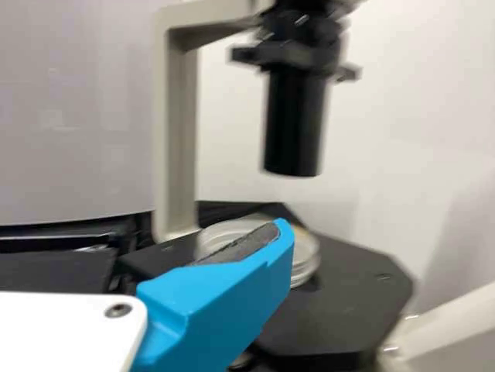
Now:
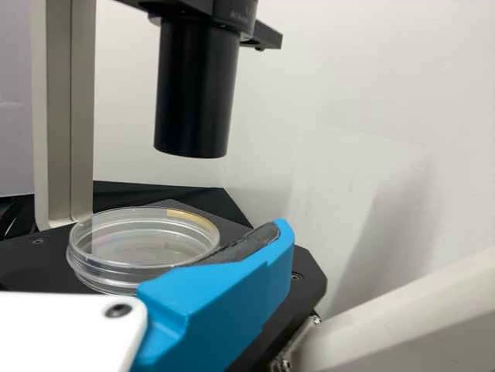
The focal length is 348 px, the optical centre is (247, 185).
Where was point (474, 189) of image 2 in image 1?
out of view
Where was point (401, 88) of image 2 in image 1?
[470, 101]
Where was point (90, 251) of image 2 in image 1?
hidden
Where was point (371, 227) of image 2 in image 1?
[447, 234]
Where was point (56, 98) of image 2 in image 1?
[172, 134]
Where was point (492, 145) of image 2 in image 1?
out of view
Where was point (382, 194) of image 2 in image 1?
[456, 202]
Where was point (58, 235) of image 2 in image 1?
[183, 243]
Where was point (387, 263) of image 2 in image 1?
[465, 269]
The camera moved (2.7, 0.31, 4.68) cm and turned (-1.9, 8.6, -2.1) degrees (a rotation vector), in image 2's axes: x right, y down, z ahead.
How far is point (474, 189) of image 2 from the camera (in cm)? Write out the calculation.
Same point in image 1: out of view, so can't triangulate
Estimated depth ≈ 28.0 cm
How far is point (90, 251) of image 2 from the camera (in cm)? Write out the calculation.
Same point in image 1: hidden, so can't triangulate
Estimated depth ≈ 20.3 cm
